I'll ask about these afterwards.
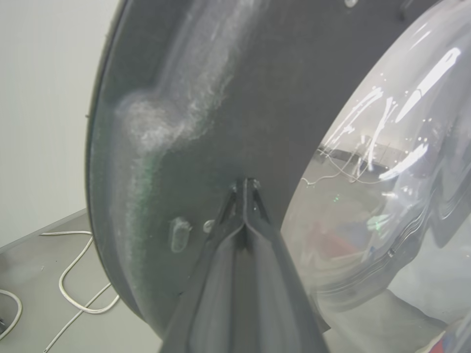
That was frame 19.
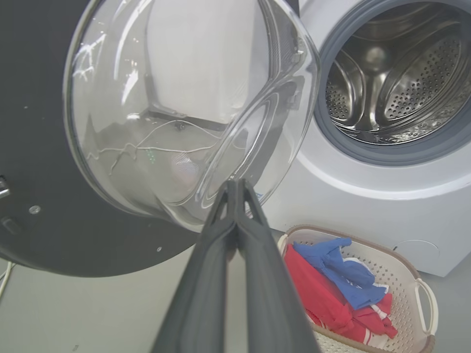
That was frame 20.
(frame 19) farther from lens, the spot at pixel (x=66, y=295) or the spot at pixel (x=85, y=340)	spot at pixel (x=66, y=295)
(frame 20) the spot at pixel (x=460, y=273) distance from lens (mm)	655
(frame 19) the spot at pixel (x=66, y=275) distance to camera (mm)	704
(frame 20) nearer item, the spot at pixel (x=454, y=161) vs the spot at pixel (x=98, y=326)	spot at pixel (x=454, y=161)
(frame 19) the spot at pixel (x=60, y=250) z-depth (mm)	783
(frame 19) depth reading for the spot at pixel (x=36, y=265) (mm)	743
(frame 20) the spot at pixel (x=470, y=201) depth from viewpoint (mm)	474
